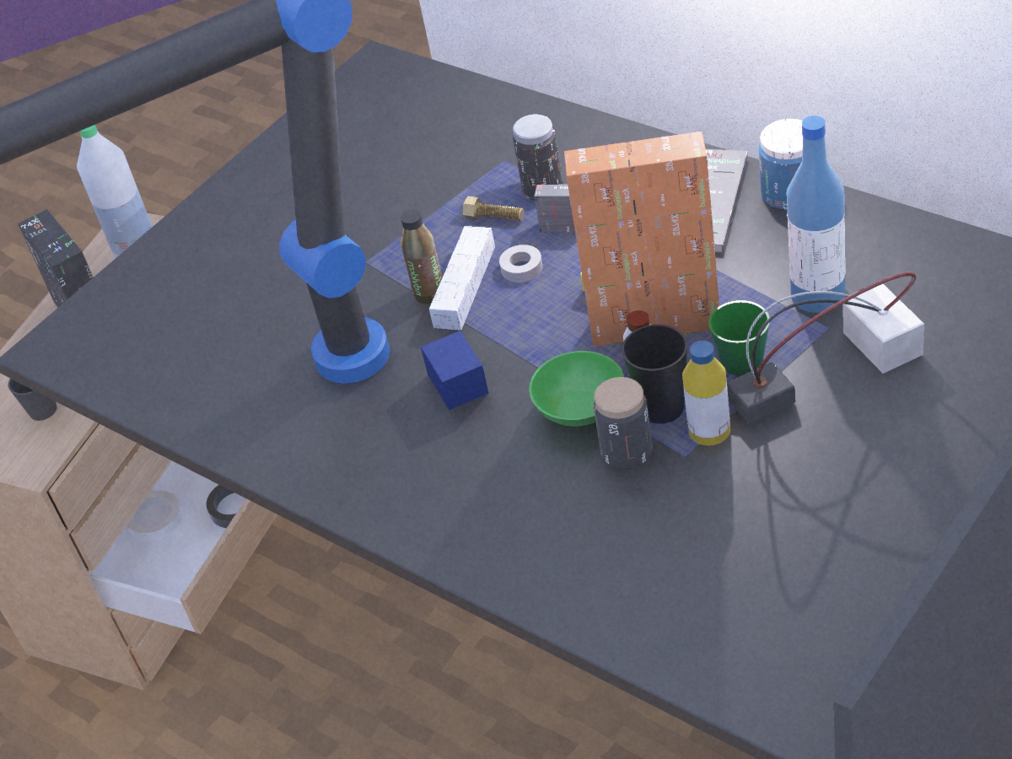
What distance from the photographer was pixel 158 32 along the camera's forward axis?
16.127 ft

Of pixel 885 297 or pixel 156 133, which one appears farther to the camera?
pixel 156 133

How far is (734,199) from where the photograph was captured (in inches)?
100.16

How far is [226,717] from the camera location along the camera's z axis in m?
3.185

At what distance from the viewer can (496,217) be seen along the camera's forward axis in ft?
8.556

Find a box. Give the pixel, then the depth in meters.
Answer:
(554, 208), 2.542 meters

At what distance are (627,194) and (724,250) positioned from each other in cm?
33.6

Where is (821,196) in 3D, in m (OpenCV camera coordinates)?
(0.415, -0.240, 2.235)

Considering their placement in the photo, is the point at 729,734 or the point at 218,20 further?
the point at 218,20

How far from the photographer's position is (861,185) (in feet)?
9.025

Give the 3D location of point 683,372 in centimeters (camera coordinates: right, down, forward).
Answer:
(22.7, -0.9, 217.8)

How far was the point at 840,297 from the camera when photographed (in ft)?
7.770

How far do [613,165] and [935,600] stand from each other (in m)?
0.696

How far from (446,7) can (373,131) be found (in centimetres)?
38.3

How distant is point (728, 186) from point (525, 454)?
58.1 centimetres

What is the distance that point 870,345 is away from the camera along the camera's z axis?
226.8 centimetres

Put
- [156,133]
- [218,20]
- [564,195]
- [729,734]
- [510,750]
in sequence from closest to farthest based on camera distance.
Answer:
[729,734] < [218,20] < [564,195] < [510,750] < [156,133]

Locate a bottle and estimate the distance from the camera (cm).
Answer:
(706,395), 216.2 cm

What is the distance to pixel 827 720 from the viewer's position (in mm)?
1914
